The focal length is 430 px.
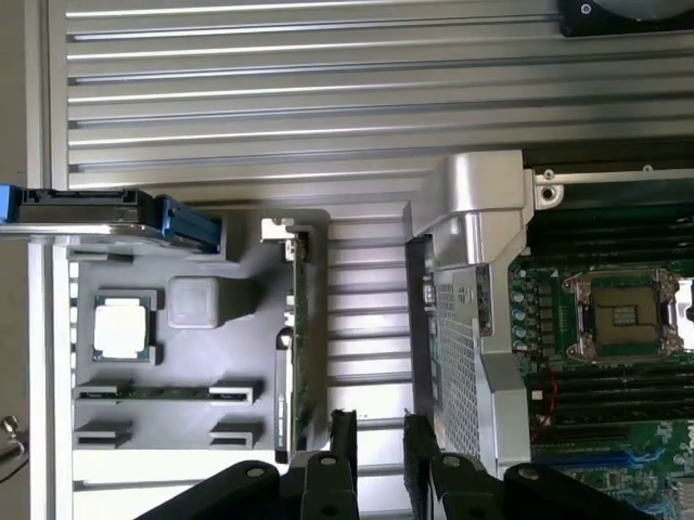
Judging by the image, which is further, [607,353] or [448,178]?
[607,353]

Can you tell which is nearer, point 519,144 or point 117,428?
point 117,428

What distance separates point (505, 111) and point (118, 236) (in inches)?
13.23

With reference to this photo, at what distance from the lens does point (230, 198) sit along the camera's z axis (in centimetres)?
38.3

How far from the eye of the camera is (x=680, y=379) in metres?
0.350

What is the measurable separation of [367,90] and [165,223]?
0.763ft

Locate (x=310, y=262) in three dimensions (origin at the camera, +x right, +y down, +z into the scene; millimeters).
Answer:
(-28, -2, 337)

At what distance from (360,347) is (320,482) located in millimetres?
280

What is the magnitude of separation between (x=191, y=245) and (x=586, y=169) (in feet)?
0.831

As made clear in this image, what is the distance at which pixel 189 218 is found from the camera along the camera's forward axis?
0.913 ft

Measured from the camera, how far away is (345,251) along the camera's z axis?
38.0 cm

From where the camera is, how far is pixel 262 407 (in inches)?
14.39

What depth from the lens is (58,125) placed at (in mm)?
383

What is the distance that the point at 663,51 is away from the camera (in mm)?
392

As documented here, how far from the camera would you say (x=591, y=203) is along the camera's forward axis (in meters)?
0.357

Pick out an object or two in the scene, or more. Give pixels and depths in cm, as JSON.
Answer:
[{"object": "CPU", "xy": [119, 328], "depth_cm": 35.4}, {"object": "holder", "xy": [217, 356], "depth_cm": 36.9}, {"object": "gpu", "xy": [298, 335], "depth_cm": 30.2}, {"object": "memory stick", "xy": [163, 391], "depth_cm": 35.6}]

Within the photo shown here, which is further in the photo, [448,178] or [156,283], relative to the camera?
[156,283]

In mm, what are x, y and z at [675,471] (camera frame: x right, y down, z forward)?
(271, 171, 349)
